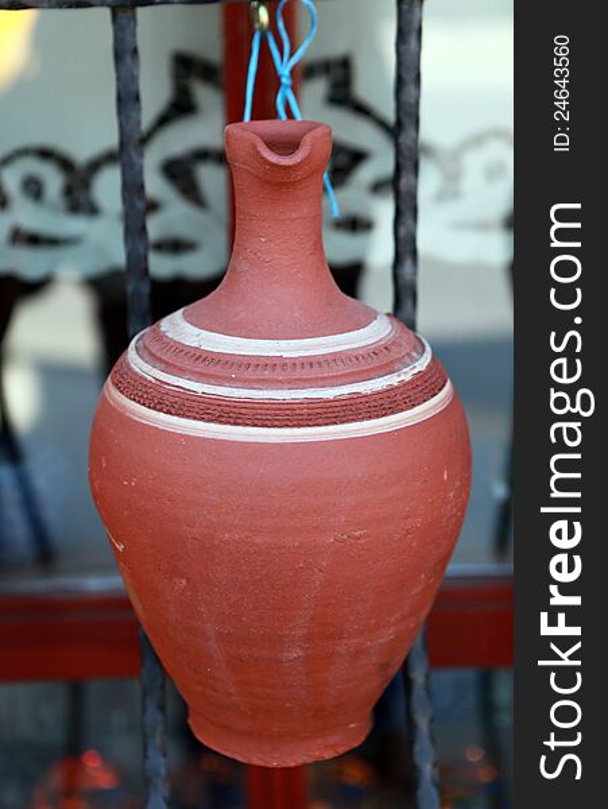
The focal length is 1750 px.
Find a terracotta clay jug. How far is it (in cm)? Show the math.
Pixel: (279, 477)
Edges: (274, 122), (285, 763)
Apparent size = √((285 - 274)² + (763 - 122)²) = 641 px
Actual size ≈ 28.0 cm
Depth = focal length · actual size / apparent size = 1750 · 28.0 / 641 = 76.4 cm
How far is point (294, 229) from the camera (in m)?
0.774
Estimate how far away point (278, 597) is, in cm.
75.4
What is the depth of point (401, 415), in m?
0.759
